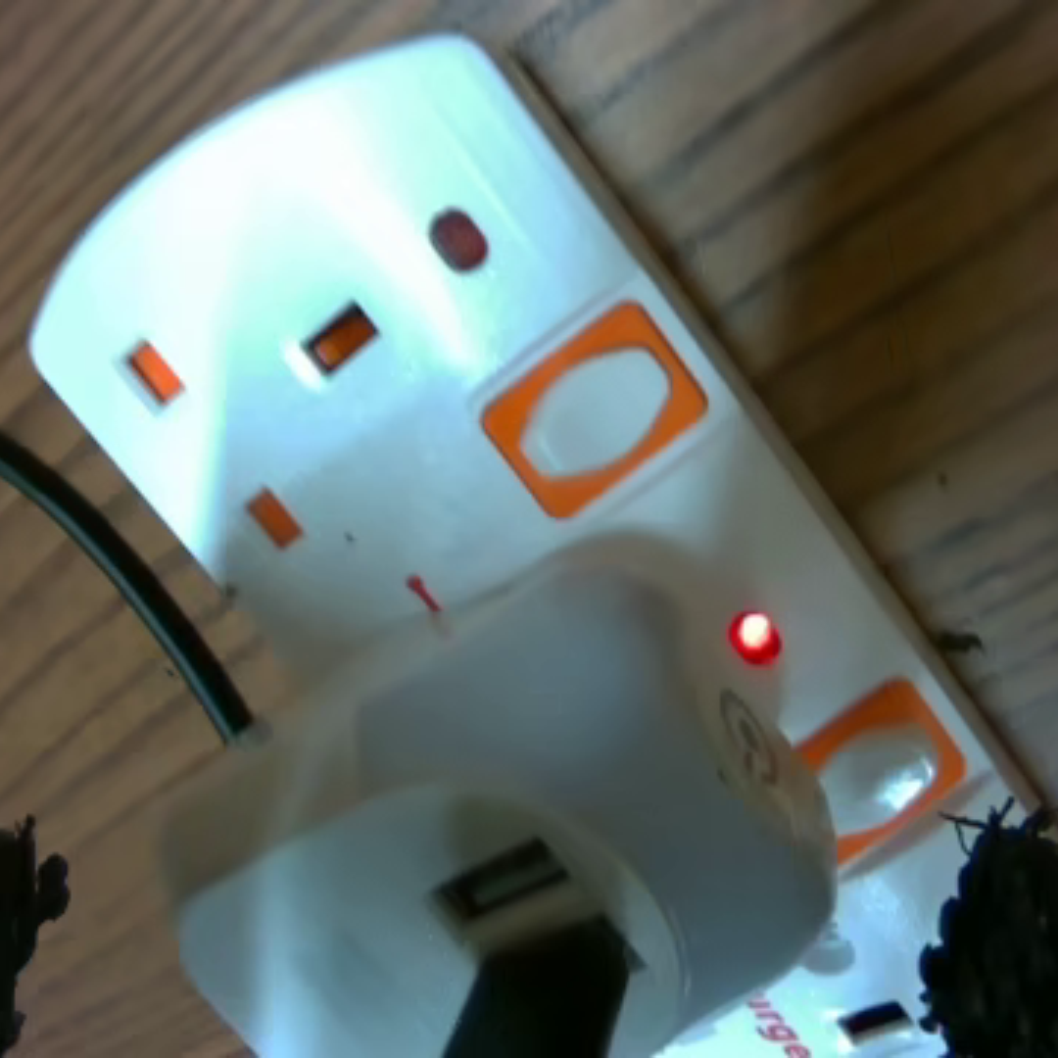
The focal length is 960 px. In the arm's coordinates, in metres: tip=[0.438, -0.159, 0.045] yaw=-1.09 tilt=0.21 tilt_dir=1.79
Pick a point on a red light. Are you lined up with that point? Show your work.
Red light: pixel (753, 630)
Where the gripper would land: (498, 874)
Gap right in the picture ≈ 0.024 m
Gap up in the picture ≈ 0.017 m
Picture right, in the arm's axes = (cos(yaw), sin(yaw)) = (cos(-1.09), sin(-1.09)) = (0.462, -0.887)
Picture up, in the arm's axes = (-sin(yaw), cos(yaw)) = (0.887, 0.462)
Move = gap right × picture right + gap up × picture up = 0.024 × (0.462, -0.887) + 0.017 × (0.887, 0.462) = (0.026, -0.013) m
Target = tip + move = (0.438, -0.159) + (0.026, -0.013) = (0.464, -0.172) m
Length of the move = √(0.026² + (-0.013)²) = 0.029 m
Lined up (within 0.02 m)? 0.029 ≥ 0.02, so no
